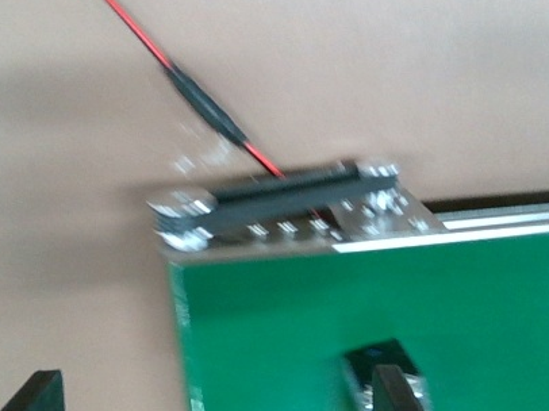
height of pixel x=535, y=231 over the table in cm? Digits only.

6.9

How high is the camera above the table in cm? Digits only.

28.5

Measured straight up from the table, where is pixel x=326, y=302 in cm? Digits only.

6.8

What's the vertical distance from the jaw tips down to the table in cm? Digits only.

14.9

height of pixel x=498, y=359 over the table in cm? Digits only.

7.0

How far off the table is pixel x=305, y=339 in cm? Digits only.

6.8

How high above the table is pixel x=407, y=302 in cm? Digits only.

6.9

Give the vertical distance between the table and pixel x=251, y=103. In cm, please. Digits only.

0.0

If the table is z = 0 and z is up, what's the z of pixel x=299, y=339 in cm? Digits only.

6.8

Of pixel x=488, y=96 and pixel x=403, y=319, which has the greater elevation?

pixel x=403, y=319

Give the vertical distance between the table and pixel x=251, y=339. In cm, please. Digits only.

6.7

